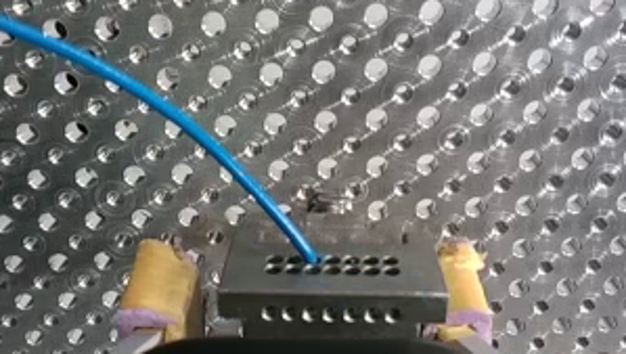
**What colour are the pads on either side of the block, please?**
They are mostly a yellowish tan, with some pale purple at their lower edges.

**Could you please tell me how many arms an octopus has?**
An octopus has eight arms.

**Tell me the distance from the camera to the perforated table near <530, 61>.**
About 24 centimeters.

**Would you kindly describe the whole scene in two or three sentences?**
A dark rectangular block with rows of round holes sits near the bottom of the view, between two yellowish, worn-looking pads. A blue cable curves in from the upper left and ends at one of the block's holes. Behind it all is a shiny grey metal surface covered with a regular pattern of holes.

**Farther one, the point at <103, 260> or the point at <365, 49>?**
The point at <103, 260>.

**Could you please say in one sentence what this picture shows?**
It shows a close view of a blue cable or wire going into a dark block with rows of holes, set against a metal surface full of holes.

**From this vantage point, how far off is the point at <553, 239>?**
About 27 centimeters.

